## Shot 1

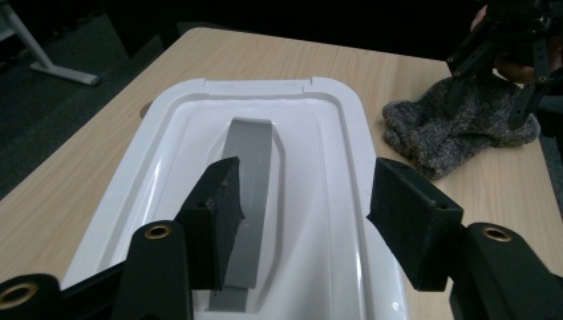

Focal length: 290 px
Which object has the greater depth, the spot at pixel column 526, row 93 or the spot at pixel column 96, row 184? the spot at pixel column 96, row 184
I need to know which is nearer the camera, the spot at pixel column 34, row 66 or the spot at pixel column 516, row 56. the spot at pixel column 516, row 56
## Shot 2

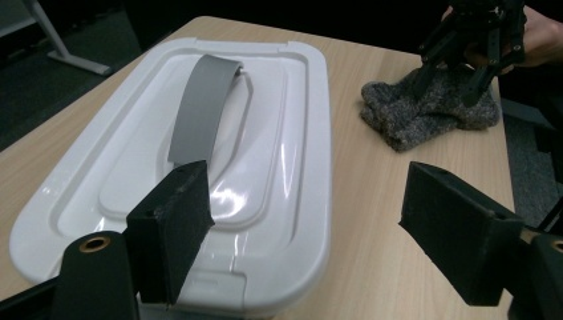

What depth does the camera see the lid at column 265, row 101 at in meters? 0.226 m
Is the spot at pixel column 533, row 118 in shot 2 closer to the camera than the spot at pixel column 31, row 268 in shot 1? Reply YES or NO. NO
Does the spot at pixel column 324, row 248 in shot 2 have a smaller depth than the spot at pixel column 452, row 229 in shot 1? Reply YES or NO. NO
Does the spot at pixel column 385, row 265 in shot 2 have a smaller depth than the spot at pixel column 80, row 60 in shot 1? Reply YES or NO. YES
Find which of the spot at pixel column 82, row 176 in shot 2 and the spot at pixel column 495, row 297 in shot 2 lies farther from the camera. the spot at pixel column 82, row 176 in shot 2
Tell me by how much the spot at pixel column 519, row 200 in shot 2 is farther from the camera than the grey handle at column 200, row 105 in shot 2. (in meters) 0.904 m
